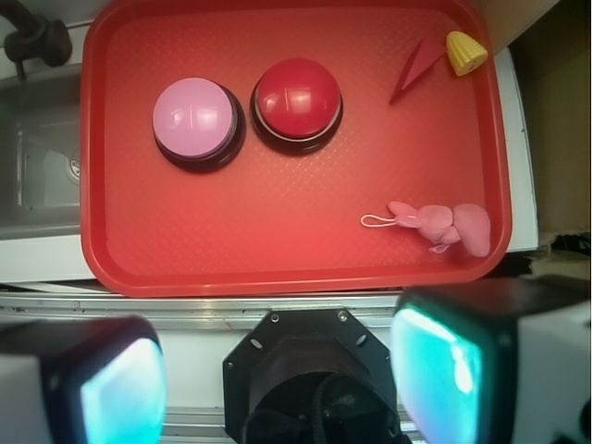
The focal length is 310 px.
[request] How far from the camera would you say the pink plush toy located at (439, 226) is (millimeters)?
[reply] 279
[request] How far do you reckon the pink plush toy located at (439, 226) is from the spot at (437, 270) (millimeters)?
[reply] 46
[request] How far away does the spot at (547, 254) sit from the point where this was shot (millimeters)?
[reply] 300
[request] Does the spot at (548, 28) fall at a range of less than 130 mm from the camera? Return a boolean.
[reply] False
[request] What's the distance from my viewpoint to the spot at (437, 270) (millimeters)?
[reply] 294
